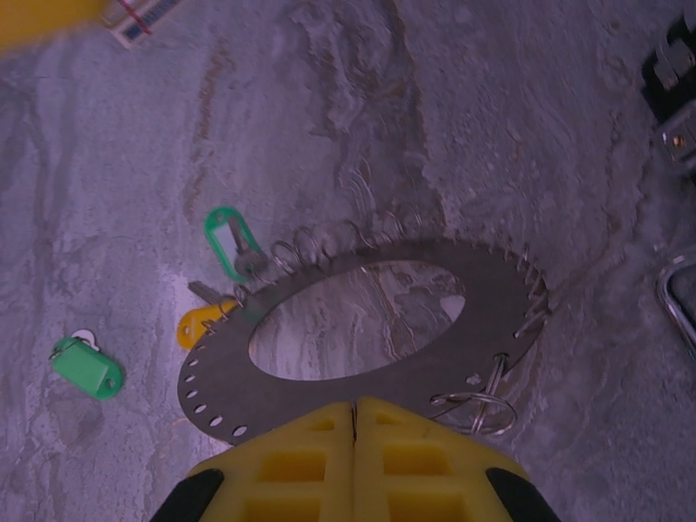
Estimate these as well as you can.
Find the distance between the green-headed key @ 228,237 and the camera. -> Roughly 9.4 in.
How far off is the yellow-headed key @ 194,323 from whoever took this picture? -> Roughly 9.2 in.
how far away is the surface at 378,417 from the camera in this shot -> Roughly 3.3 in.
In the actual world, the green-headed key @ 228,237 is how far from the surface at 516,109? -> Roughly 7.0 in.
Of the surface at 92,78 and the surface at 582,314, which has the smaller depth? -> The surface at 582,314.
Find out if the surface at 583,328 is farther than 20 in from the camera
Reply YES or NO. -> NO.
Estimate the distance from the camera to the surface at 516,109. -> Roughly 9.4 in.
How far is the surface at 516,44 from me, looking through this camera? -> Roughly 9.7 in.
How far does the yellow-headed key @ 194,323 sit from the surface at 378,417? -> Roughly 7.0 in.
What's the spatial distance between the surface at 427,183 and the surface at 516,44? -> Roughly 3.9 in.
